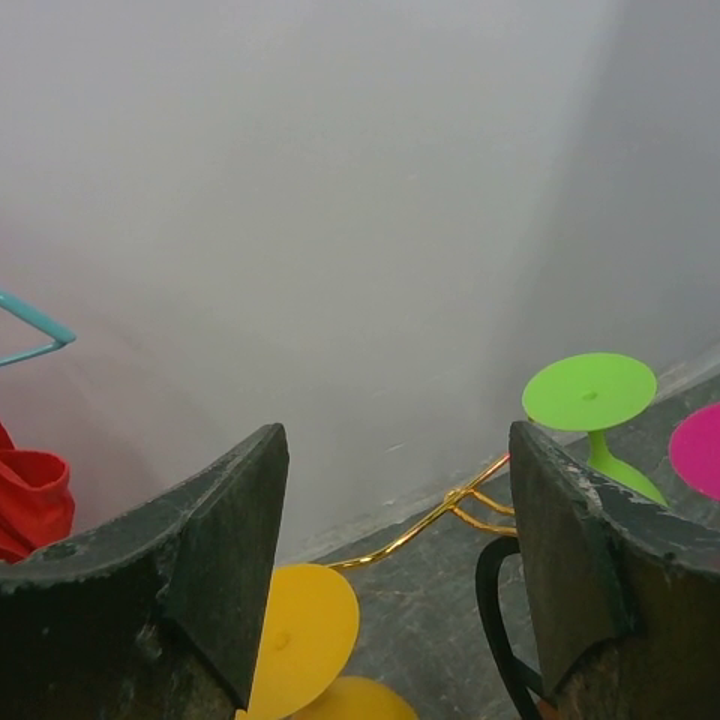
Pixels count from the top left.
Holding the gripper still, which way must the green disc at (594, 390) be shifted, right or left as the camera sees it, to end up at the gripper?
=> left
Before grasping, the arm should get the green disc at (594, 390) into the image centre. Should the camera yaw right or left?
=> right
